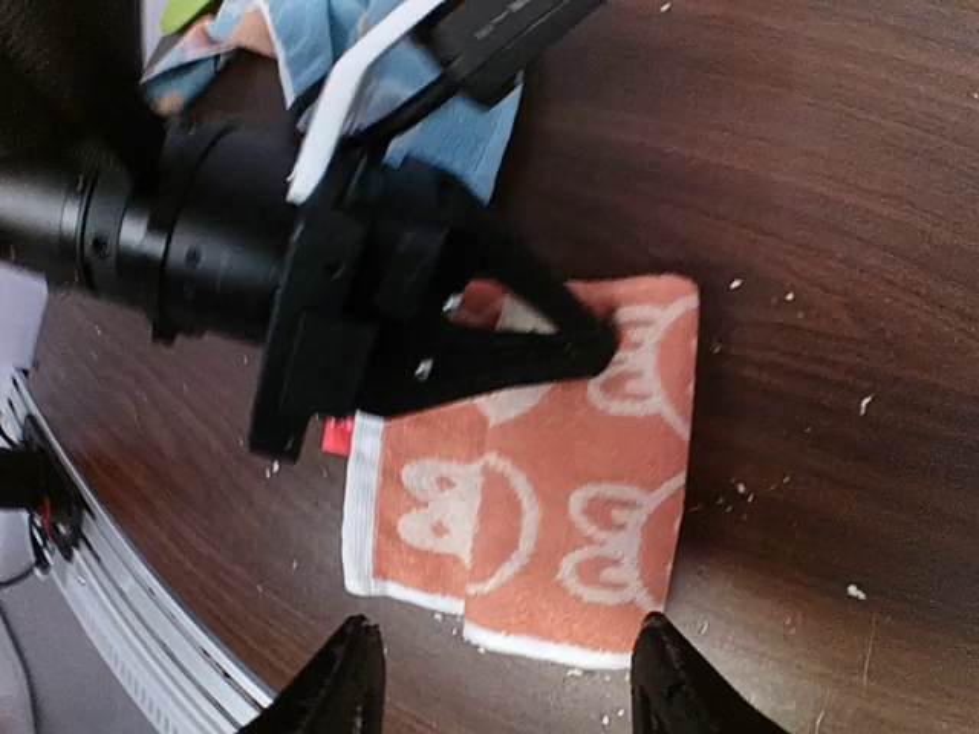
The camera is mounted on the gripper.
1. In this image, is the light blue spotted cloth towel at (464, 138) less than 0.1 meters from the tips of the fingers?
no
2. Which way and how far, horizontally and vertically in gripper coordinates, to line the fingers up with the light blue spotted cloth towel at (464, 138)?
left by 0.018 meters and up by 0.093 meters
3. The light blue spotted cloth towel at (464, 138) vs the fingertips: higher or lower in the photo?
higher
